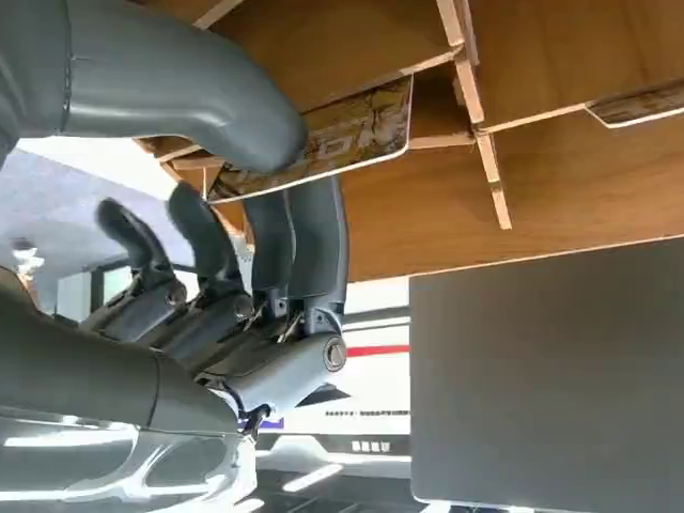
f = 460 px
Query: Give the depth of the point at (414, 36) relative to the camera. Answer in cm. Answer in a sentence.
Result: Seen from the camera, the point at (414, 36) lies at a depth of 12.3 centimetres.
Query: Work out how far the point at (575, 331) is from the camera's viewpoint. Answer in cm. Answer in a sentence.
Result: Seen from the camera, the point at (575, 331) lies at a depth of 23.4 centimetres.
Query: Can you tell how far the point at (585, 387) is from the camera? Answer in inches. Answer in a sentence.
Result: The point at (585, 387) has a depth from the camera of 8.8 inches.
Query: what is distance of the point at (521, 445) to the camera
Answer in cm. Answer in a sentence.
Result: The point at (521, 445) has a depth from the camera of 22.3 centimetres.
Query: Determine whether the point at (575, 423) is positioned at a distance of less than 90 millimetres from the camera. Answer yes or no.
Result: no
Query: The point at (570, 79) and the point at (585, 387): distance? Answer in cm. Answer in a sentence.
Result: A straight line from the point at (570, 79) to the point at (585, 387) would be 15.1 centimetres long.
